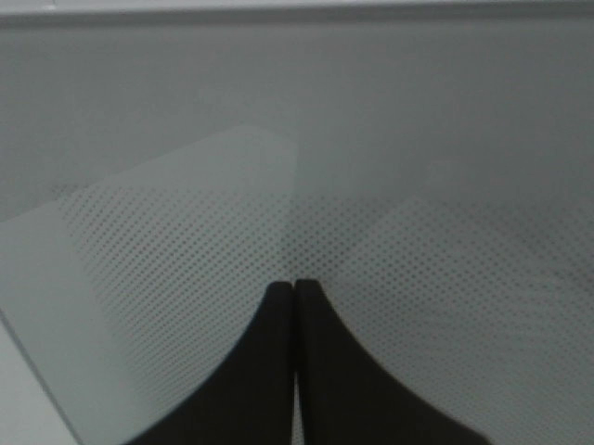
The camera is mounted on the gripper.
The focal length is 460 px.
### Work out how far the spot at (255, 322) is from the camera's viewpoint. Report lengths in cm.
~9.5 centimetres.

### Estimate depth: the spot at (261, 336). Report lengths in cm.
~8.9 centimetres.

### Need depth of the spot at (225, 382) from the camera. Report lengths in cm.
~7.5 centimetres.

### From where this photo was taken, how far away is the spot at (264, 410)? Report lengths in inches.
~2.6 inches.

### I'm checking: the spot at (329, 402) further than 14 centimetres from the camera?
No.

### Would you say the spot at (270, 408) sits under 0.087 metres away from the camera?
Yes.

